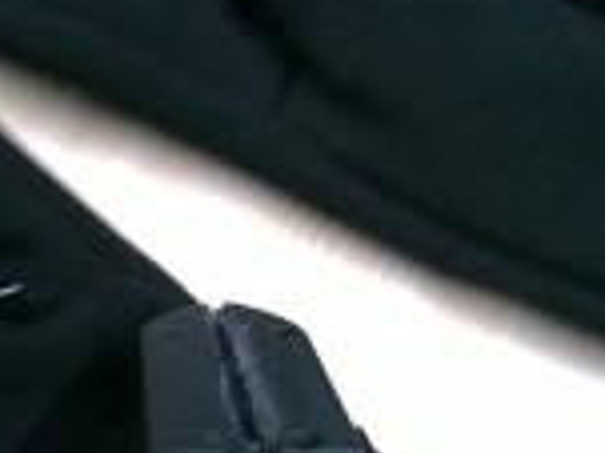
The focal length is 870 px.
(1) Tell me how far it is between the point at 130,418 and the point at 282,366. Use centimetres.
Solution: 1.8 centimetres
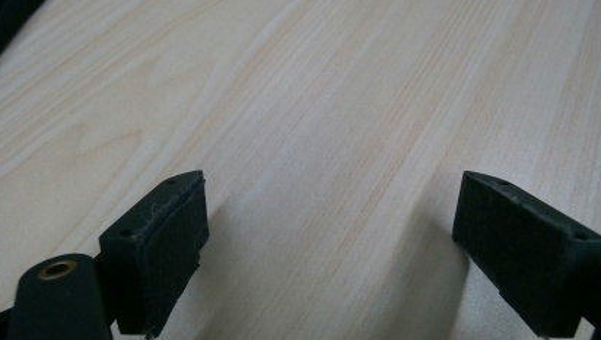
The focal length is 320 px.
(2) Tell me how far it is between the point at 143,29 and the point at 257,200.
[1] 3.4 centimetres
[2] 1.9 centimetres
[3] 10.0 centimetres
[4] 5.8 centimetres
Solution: [3] 10.0 centimetres
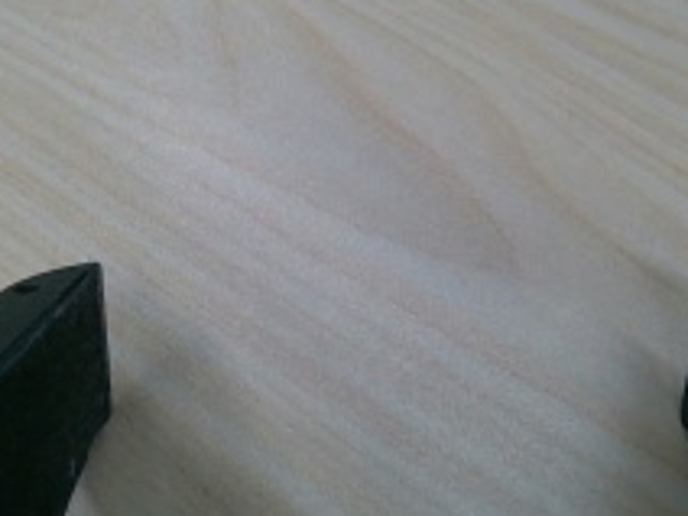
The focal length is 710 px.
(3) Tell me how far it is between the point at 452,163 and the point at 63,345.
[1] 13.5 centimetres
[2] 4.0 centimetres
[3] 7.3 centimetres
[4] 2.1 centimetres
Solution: [3] 7.3 centimetres
